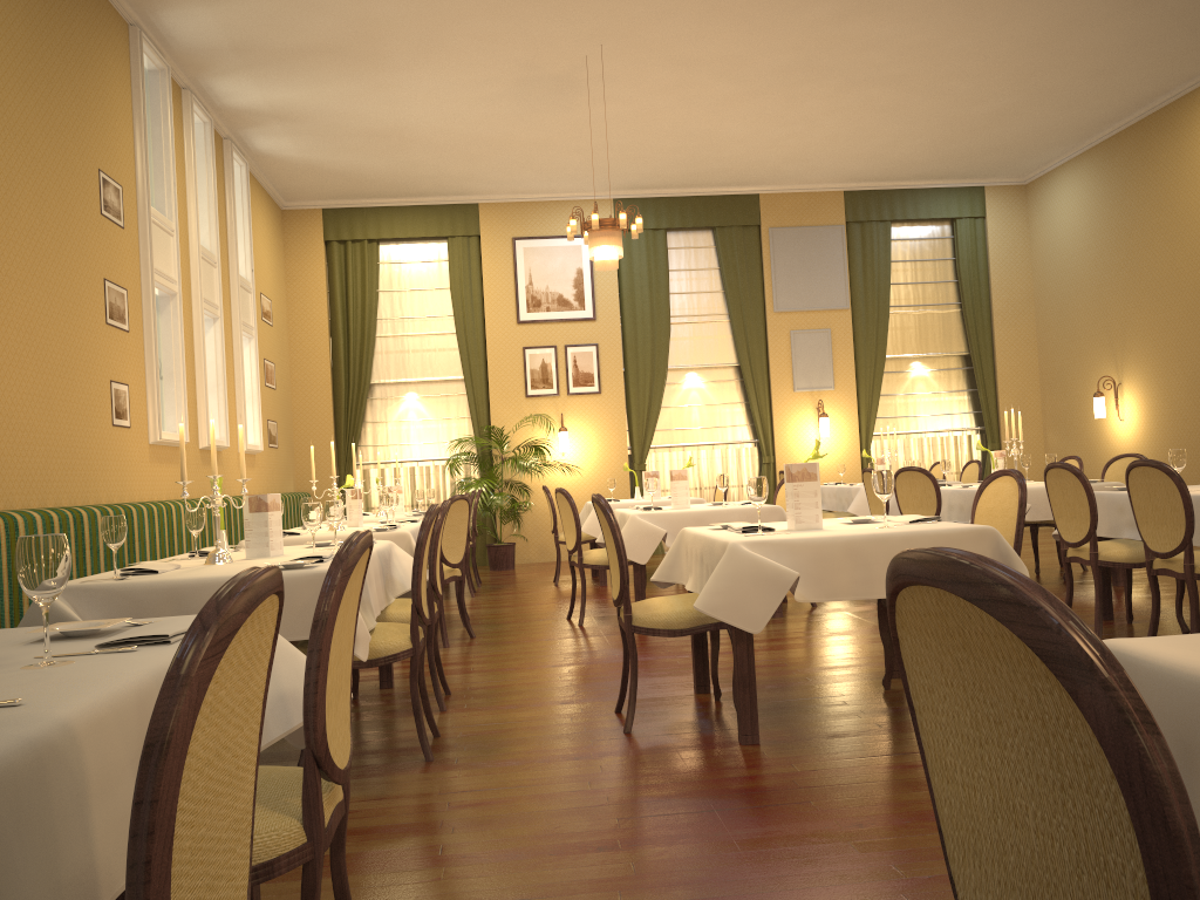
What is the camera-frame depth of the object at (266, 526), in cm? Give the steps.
Opposite edges: (261, 494), (264, 558)
Real size across the view: about 28.0 cm
Size in the image = sqrt((264 - 261)^2 + (558 - 494)^2) = 64 px
Focal length: about 1040 px
Depth = focal length * real size / size in the image = 1040 * 28.0 / 64 = 455.0 cm
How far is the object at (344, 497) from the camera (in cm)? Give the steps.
Opposite edges: (349, 474), (344, 523)
Real size across the view: about 33.8 cm
Size in the image = sqrt((349 - 344)^2 + (523 - 474)^2) = 49 px
Depth = focal length * real size / size in the image = 1040 * 33.8 / 49 = 717.4 cm
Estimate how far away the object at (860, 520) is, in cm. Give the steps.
Opposite edges: (843, 522), (880, 520)
Real size across the view: about 16.0 cm
Size in the image = sqrt((880 - 843)^2 + (522 - 520)^2) = 37 px
Depth = focal length * real size / size in the image = 1040 * 16.0 / 37 = 449.7 cm
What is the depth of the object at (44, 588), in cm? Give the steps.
Opposite edges: (43, 534), (43, 667)
Real size across the view: about 23.4 cm
Size in the image = 667 - 534 = 133 px
Depth = focal length * real size / size in the image = 1040 * 23.4 / 133 = 183.0 cm
